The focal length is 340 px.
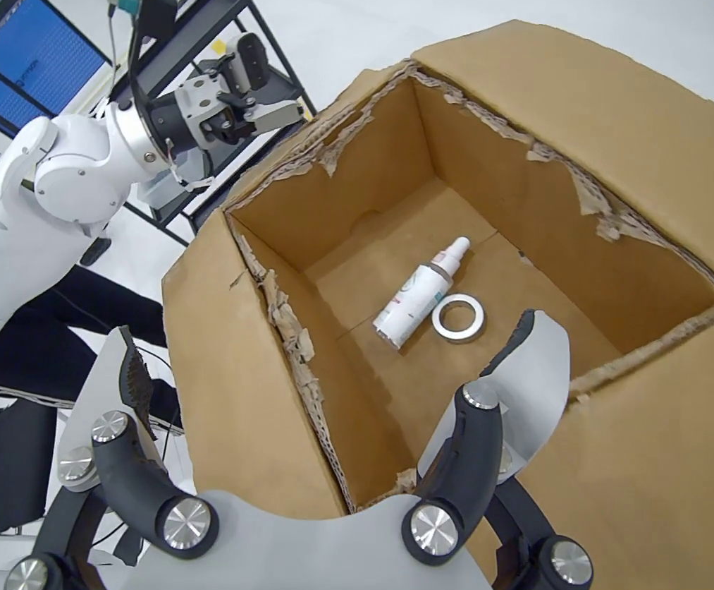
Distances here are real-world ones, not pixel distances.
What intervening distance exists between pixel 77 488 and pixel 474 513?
3.37 inches

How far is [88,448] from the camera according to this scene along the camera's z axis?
0.073 metres

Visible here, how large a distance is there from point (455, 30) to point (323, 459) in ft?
6.212

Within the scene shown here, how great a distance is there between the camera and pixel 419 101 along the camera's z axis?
1.101 ft

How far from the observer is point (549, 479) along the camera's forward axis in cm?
16.5

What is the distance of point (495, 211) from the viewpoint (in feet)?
1.162

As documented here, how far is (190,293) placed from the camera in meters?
0.327

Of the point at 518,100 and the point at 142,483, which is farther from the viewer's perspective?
the point at 518,100

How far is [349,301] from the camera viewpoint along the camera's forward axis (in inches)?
16.51

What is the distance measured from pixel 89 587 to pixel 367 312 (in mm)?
354

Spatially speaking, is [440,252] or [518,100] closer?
[518,100]

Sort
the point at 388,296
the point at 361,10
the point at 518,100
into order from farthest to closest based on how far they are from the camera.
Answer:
1. the point at 361,10
2. the point at 388,296
3. the point at 518,100

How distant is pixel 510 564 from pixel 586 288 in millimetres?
271

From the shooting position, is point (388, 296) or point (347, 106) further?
point (388, 296)

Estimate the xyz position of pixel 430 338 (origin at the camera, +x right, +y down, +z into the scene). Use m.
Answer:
(0.074, 0.047, 0.367)

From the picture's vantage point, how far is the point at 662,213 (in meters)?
0.184

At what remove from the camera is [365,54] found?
1.687 meters

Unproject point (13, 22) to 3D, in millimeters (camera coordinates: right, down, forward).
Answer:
(-2459, -1977, 1981)

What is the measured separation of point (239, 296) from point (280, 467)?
0.142 m

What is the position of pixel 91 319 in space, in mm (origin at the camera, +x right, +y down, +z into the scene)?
(-642, 60, 747)

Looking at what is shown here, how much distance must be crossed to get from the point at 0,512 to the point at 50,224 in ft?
3.720

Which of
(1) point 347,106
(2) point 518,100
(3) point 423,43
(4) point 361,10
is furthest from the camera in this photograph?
(4) point 361,10

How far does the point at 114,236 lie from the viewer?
6.255ft
